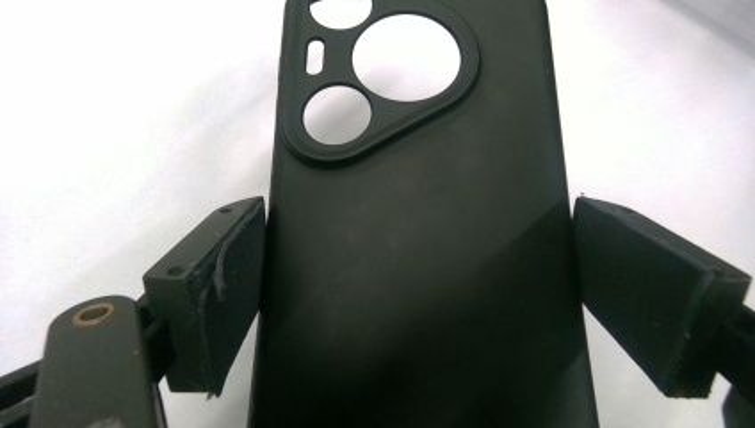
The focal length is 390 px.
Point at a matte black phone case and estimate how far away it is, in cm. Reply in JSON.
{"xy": [422, 325], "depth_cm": 8.8}
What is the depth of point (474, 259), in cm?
9.0
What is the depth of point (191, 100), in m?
0.160
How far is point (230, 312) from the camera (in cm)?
7.8
